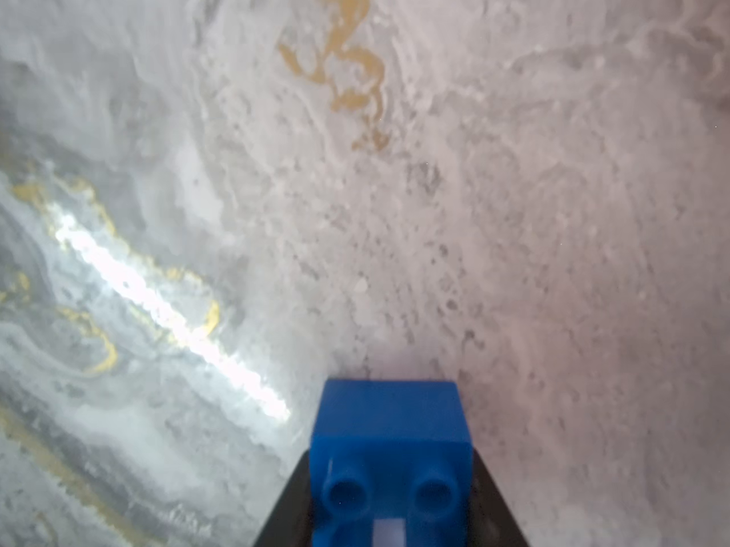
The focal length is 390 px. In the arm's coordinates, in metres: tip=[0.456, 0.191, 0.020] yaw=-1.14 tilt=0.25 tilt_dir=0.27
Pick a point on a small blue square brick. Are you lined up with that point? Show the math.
Small blue square brick: at (389, 438)
Spot straight below the gripper: (386, 470)
Gap right in the image ≈ 0.000 m
Gap up in the image ≈ 0.022 m
Image right, in the arm's axes = (cos(yaw), sin(yaw)) = (cos(-1.14), sin(-1.14)) = (0.418, -0.909)
Image up, in the arm's axes = (-sin(yaw), cos(yaw)) = (0.909, 0.418)
Move = gap right · image right + gap up · image up = 0.000 · (0.418, -0.909) + 0.022 · (0.909, 0.418) = (0.020, 0.009) m
New position = tip + move = (0.456, 0.191) + (0.020, 0.009) = (0.476, 0.200) m
Length of the move = √(0.020² + 0.009²) = 0.022 m
Lined up (within 0.02 m)? 0.022 ≥ 0.02, so no
